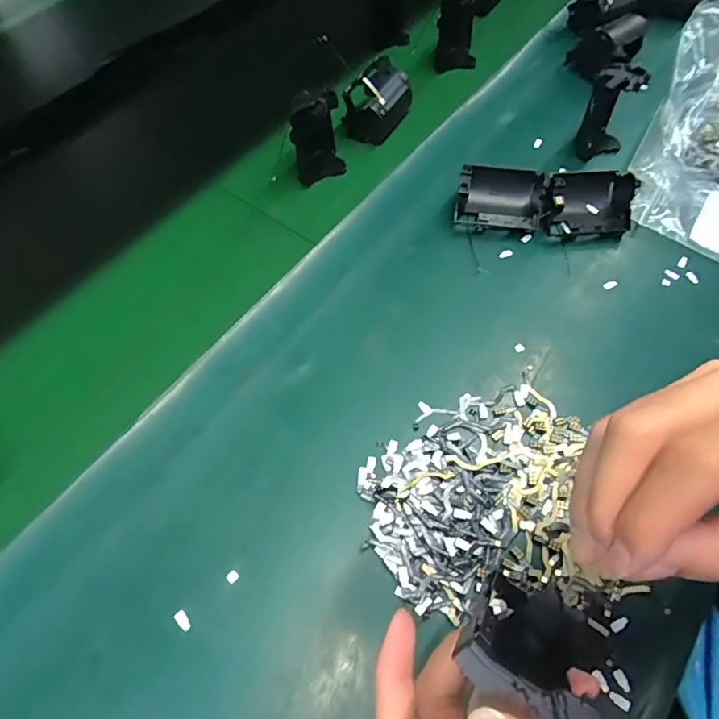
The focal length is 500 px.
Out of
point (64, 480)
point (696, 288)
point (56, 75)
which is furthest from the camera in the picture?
point (56, 75)

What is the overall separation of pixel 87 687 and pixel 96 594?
0.155ft

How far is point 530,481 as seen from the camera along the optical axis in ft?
1.071

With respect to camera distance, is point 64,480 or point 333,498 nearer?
point 333,498

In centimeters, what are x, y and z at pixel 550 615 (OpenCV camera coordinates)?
(8.0, 10.6, 20.3)

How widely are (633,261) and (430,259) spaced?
0.564 ft

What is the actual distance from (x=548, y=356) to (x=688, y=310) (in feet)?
0.422

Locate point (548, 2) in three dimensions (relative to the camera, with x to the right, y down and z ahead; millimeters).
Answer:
(236, -443, 626)

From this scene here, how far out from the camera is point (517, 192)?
43.8 cm

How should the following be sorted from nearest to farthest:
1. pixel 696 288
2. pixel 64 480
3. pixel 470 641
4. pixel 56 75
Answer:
pixel 470 641
pixel 696 288
pixel 64 480
pixel 56 75

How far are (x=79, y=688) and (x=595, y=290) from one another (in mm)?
438

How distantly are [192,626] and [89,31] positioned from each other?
0.938 m

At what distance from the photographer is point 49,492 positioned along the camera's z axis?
55.1 centimetres

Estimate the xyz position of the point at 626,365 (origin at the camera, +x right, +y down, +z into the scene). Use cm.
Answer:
(20.1, 0.5, 36.9)

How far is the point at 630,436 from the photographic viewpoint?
0.165 m

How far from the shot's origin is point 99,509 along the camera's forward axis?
12.41 inches

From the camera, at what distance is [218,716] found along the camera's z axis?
0.273 meters

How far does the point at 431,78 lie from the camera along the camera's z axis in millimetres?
558

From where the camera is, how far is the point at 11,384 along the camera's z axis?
0.538 metres

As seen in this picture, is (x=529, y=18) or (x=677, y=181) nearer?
(x=677, y=181)

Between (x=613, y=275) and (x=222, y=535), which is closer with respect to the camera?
(x=222, y=535)

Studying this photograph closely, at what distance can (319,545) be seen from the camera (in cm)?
31.4

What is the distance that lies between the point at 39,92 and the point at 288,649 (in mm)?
965
